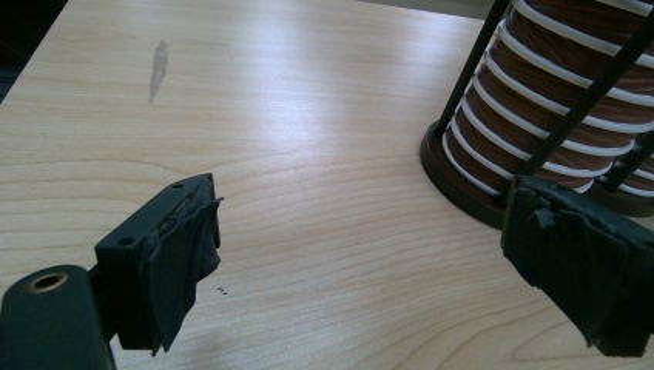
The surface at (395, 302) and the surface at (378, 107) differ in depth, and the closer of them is the surface at (395, 302).
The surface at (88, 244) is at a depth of thirteen centimetres.
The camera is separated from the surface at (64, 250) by thirteen centimetres.
